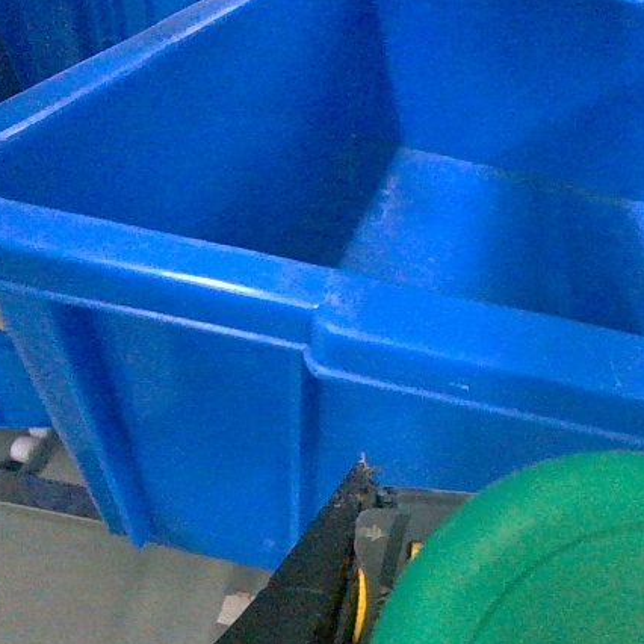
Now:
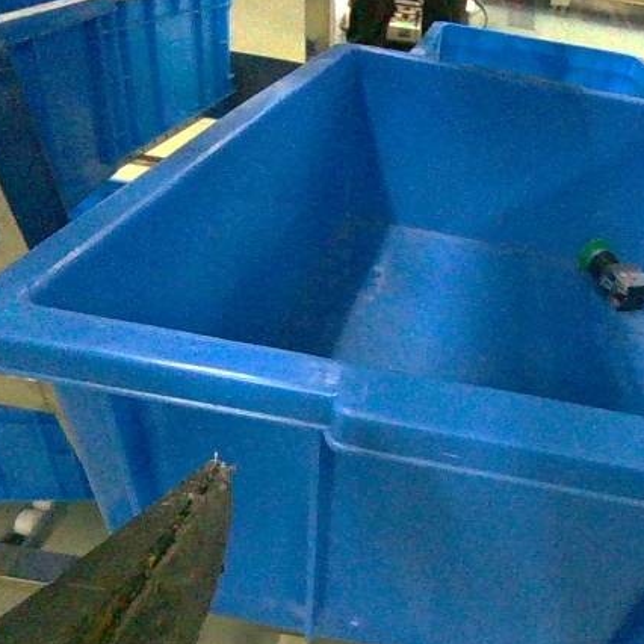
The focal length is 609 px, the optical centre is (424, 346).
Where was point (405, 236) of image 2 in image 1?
[416, 159]
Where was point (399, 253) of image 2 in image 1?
[409, 176]
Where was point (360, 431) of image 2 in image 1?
[346, 353]
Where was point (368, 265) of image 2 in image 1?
[373, 188]
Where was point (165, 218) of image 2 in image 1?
[131, 104]
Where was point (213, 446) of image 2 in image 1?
[180, 371]
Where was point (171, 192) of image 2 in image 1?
[138, 73]
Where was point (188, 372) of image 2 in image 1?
[135, 274]
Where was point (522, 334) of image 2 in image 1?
[537, 267]
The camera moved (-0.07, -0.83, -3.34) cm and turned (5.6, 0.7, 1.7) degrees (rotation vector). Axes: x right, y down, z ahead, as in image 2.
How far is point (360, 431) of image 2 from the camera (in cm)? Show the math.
Match in image 1: (346, 353)
Lens distortion: small
With the camera's turn undone = (346, 353) rotated by (-5.6, -0.7, -1.7) degrees = (339, 415)
Parallax in x = 339 - 360 = -21 px
Pixels from centre = 339 - 424 = -85 px
Depth = (focal length * move right - pixels from centre * move ahead) / parallax = (609 * (-0.07) - (-85) * (-3.34)) / (-21) = (-42.63 - 283.9) / (-21) = -326.53 / (-21) = 15.5 cm
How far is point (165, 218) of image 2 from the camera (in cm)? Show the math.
Match in image 1: (131, 104)
Lens distortion: small
With the camera's turn undone = (131, 104) rotated by (-5.6, -0.7, -1.7) degrees = (125, 178)
Parallax in x = 125 - 165 = -40 px
Pixels from centre = 125 - 424 = -299 px
Depth = (focal length * move right - pixels from centre * move ahead) / parallax = (609 * (-0.07) - (-299) * (-3.34)) / (-40) = (-42.63 - 998.66) / (-40) = -1041.29 / (-40) = 26.0 cm
